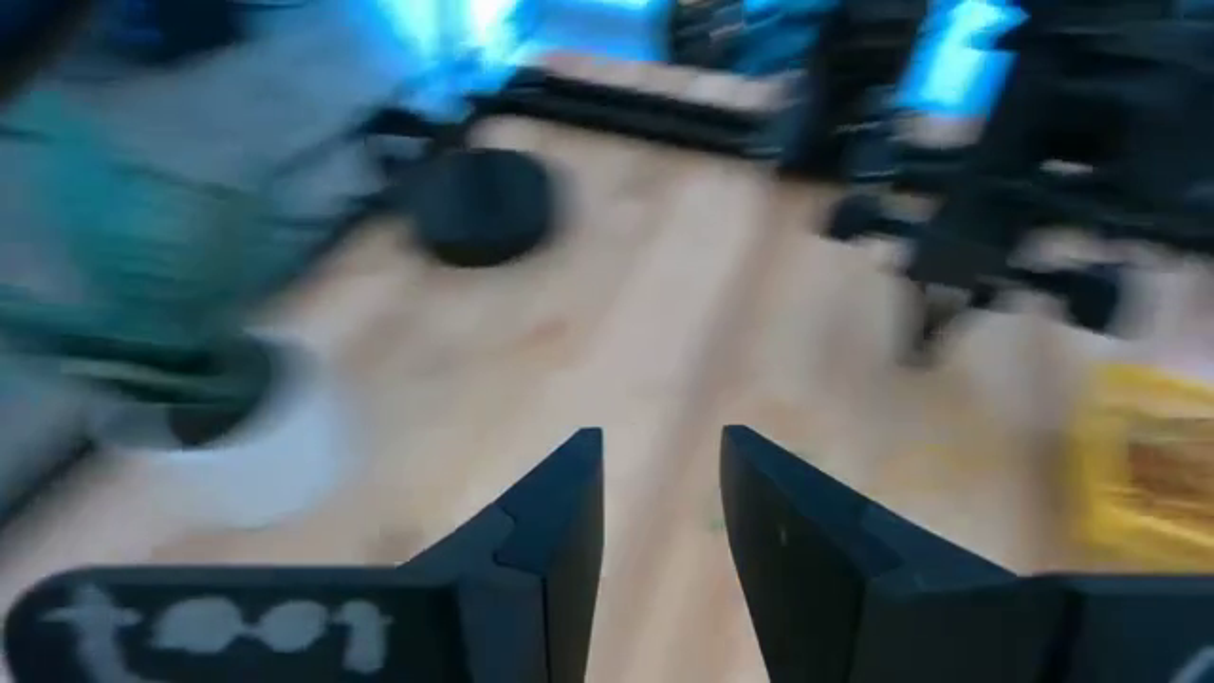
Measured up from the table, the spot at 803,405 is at 0.0 cm.
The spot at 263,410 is 6.6 cm above the table.
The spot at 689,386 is 0.0 cm above the table.
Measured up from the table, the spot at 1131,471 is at 2.1 cm.
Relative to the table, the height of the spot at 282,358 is 6.9 cm.
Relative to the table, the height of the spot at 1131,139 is 20.0 cm.
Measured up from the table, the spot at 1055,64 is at 21.0 cm.
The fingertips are 24.6 cm off the table.
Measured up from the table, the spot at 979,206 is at 13.5 cm.
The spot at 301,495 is 1.7 cm above the table.
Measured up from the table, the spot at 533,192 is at 2.4 cm.
